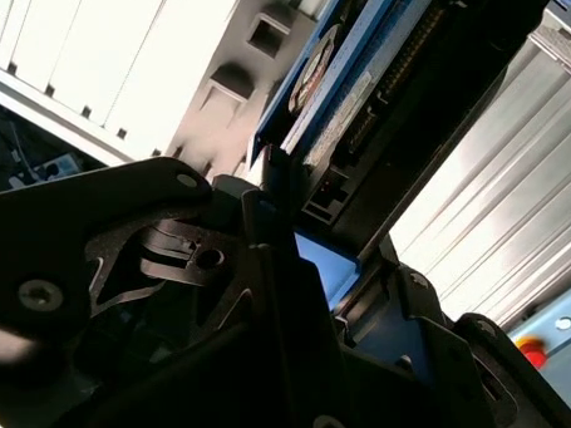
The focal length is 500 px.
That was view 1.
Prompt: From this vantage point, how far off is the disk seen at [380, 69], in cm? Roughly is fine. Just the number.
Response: 12

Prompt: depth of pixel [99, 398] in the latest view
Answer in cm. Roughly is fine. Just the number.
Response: 6

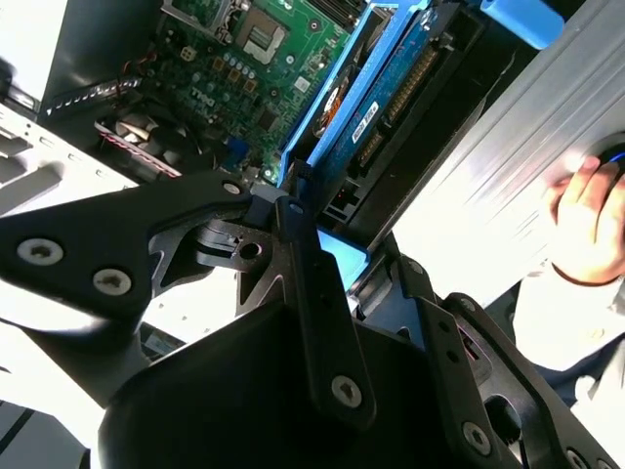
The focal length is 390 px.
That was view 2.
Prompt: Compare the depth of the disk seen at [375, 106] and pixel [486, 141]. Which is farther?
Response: pixel [486, 141]

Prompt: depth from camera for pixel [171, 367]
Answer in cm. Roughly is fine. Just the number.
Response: 6

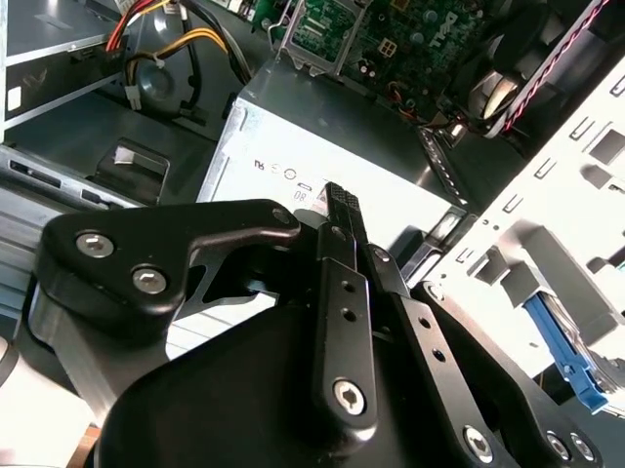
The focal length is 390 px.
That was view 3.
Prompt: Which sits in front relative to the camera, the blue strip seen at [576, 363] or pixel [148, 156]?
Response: pixel [148, 156]

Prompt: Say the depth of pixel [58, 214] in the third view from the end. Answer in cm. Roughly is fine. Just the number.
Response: 8

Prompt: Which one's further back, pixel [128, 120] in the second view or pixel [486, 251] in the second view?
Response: pixel [486, 251] in the second view

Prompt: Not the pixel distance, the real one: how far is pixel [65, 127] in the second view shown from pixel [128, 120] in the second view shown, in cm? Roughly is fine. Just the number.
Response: 5

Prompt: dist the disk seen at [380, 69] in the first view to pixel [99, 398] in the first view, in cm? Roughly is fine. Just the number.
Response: 10

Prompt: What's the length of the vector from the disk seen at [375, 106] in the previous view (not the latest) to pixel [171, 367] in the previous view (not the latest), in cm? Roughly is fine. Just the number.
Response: 10

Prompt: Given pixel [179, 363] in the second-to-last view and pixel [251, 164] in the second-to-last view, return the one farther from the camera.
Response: pixel [251, 164] in the second-to-last view

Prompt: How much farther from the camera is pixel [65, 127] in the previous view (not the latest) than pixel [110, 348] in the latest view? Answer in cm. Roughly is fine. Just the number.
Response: 23

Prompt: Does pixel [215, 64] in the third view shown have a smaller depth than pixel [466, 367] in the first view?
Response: No.

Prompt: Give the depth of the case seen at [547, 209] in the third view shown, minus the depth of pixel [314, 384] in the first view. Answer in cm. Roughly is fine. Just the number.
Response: 31

